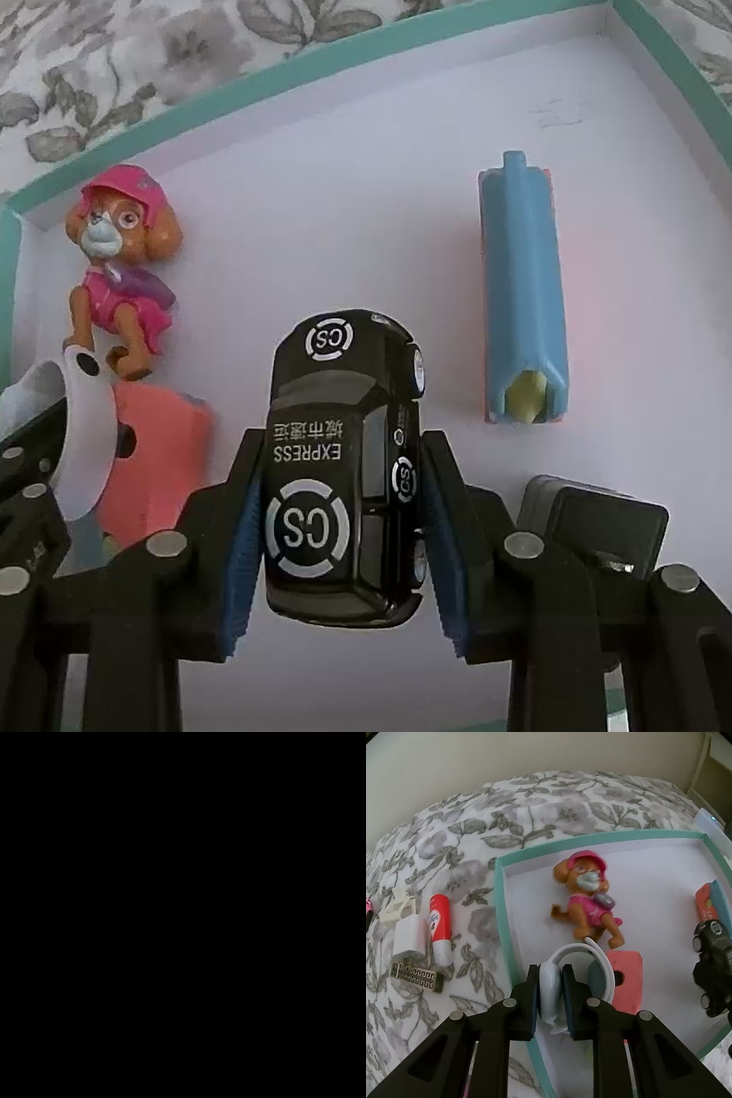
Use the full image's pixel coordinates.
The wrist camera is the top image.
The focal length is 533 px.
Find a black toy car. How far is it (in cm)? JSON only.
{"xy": [346, 474], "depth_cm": 9.5}
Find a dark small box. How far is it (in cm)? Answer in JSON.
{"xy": [609, 526], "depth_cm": 8.9}
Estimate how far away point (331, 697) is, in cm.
13.2
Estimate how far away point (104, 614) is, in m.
0.06
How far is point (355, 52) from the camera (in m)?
0.19
